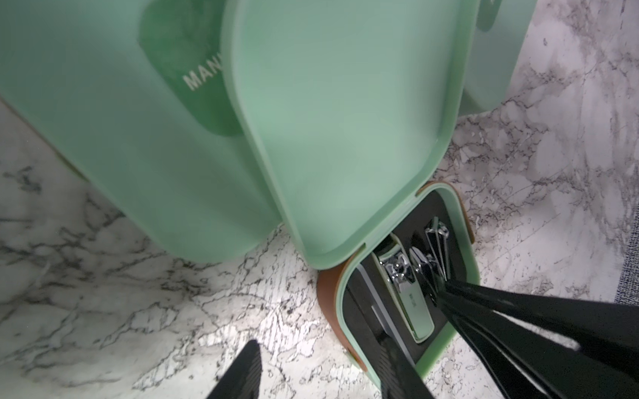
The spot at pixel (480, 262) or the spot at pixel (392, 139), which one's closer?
The spot at pixel (392, 139).
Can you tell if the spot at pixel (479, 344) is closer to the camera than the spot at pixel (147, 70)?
Nope.
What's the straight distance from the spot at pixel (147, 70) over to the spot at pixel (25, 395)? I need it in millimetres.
Approx. 110 mm.
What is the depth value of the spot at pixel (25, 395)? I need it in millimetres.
Approx. 82 mm.
